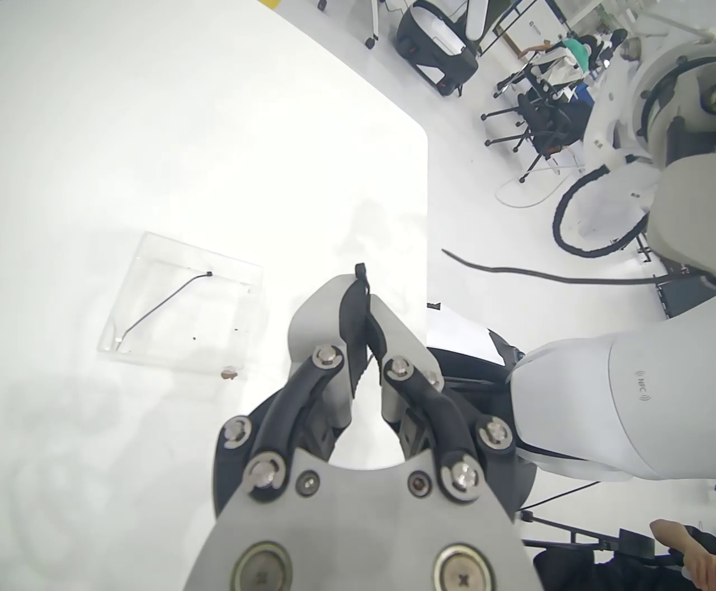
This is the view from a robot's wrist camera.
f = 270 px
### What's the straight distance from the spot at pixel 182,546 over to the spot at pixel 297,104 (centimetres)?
Roughly 50.8 cm.

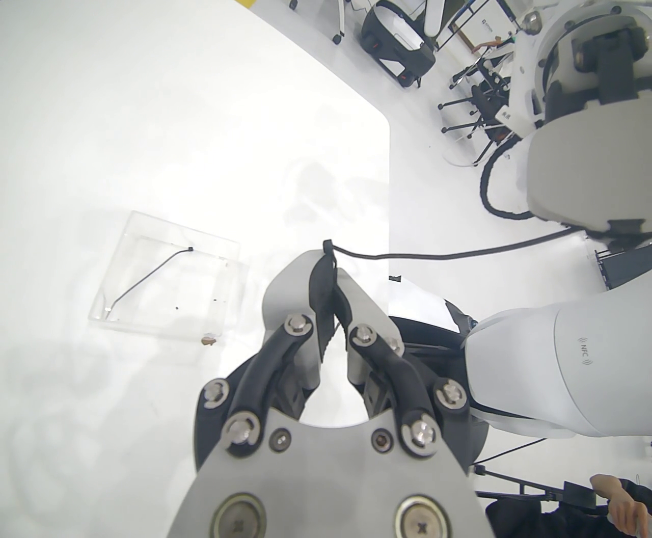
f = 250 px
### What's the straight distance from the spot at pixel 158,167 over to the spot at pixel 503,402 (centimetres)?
Roughly 61.6 cm.

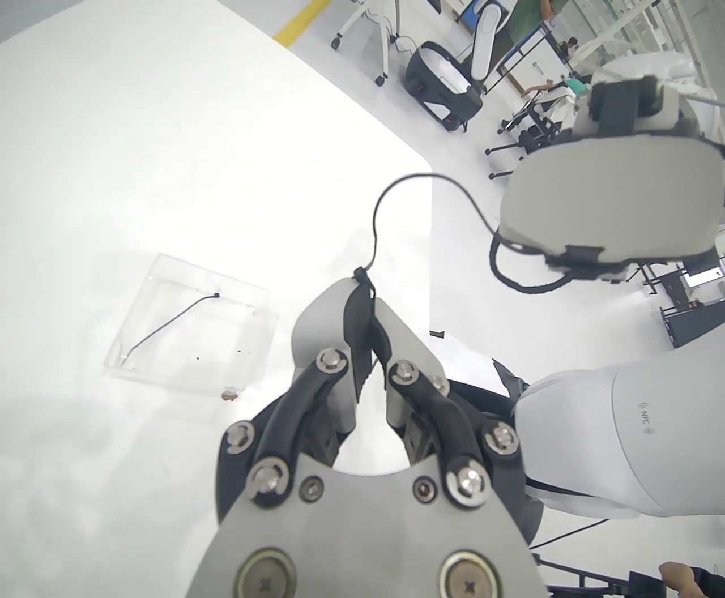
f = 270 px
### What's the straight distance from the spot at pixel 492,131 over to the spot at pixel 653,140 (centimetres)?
Roughly 365.3 cm.

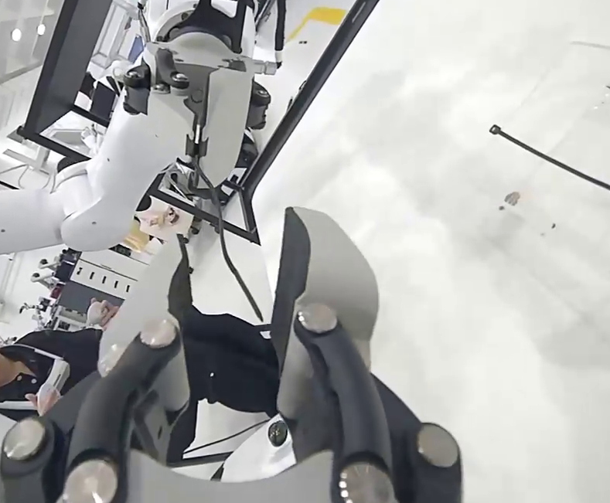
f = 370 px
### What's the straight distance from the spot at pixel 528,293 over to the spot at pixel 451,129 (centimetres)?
Roughly 15.9 cm.

